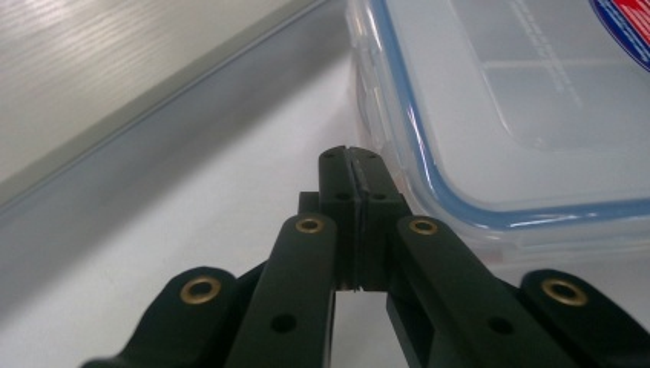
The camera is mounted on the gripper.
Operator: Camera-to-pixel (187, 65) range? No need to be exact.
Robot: approx. 16 centimetres
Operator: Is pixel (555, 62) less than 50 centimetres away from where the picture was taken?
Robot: yes
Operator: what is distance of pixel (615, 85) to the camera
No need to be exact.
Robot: approx. 19 centimetres
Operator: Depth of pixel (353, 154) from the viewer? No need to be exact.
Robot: approx. 12 centimetres
